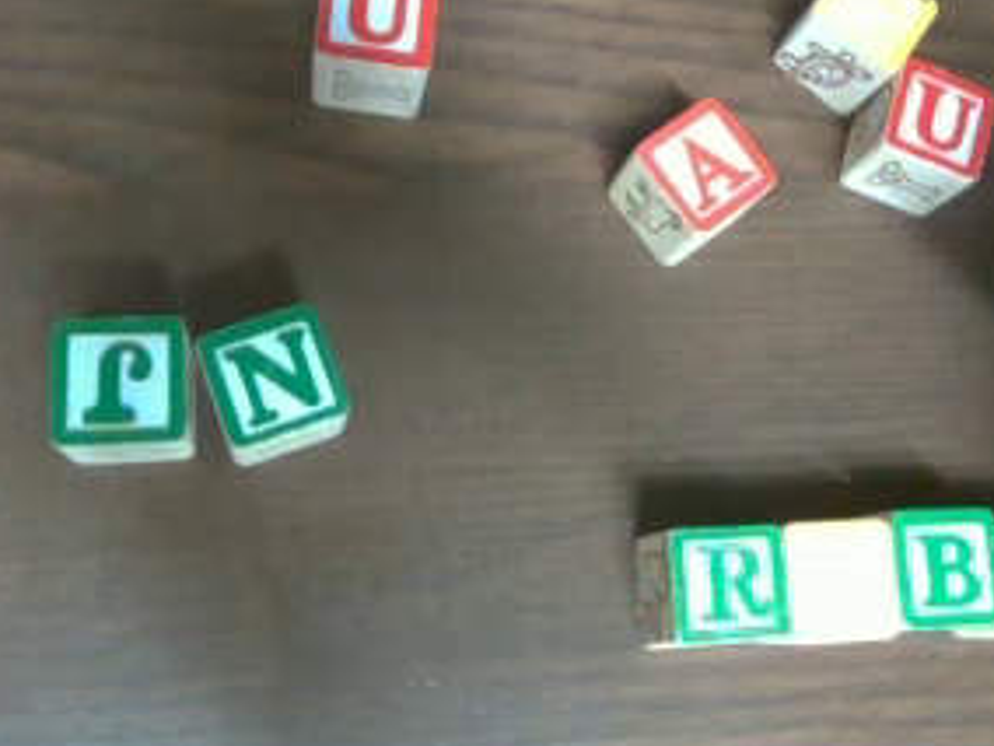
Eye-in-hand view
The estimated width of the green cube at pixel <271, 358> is 3.0 cm.
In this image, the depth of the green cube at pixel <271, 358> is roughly 26.9 cm.
